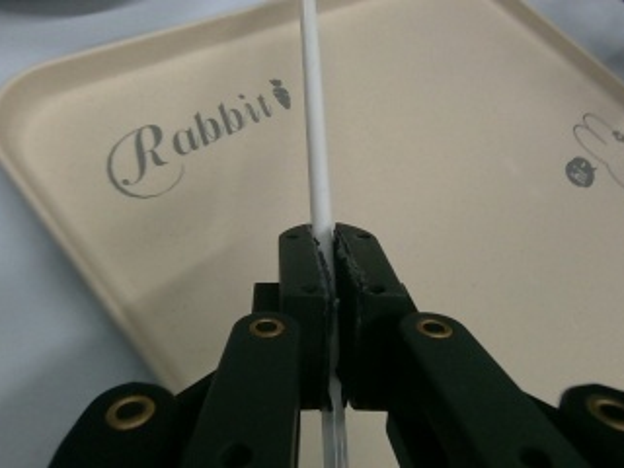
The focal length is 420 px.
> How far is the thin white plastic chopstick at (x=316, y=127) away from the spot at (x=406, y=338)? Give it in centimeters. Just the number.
8.5
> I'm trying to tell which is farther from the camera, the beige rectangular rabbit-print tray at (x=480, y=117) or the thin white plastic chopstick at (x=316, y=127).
beige rectangular rabbit-print tray
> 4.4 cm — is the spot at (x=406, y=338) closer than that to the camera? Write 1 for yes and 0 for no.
0
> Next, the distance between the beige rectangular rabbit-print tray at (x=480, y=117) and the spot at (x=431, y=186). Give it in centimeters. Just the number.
7.8
